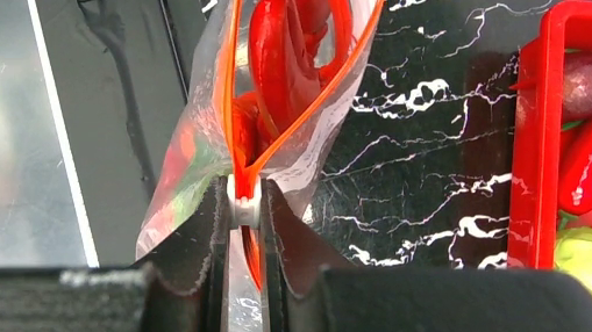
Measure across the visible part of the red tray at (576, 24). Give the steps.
True size ≈ 22.5 cm
Opposite edges: (507, 258), (585, 1)
Size in the image = √((585 - 507)² + (258 - 1)²) = 269 px
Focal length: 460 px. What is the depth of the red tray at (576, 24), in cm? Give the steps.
Distance from the camera = focal length × true size / size in the image = 460 × 22.5 / 269 = 38.5 cm
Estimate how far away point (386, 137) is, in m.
0.427
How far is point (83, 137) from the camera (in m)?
0.439
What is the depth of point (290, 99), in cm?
13.2
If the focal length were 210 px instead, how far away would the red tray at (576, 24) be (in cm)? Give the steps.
Distance from the camera = focal length × true size / size in the image = 210 × 22.5 / 269 = 17.6 cm
